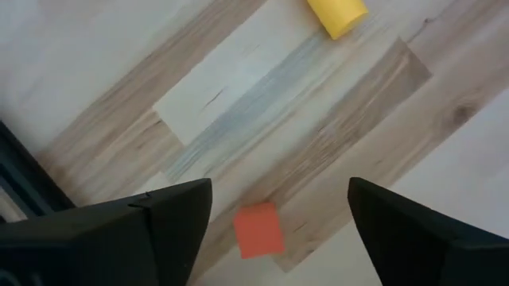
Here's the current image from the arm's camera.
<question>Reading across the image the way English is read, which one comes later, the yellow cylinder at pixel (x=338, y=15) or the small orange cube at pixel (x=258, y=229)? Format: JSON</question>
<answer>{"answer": "the yellow cylinder"}</answer>
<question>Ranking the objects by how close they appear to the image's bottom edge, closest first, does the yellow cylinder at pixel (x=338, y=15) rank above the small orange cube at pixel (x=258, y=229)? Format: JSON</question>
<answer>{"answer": "no"}</answer>
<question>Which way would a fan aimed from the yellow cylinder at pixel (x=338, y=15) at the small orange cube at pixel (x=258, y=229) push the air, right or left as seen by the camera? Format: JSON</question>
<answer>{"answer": "left"}</answer>
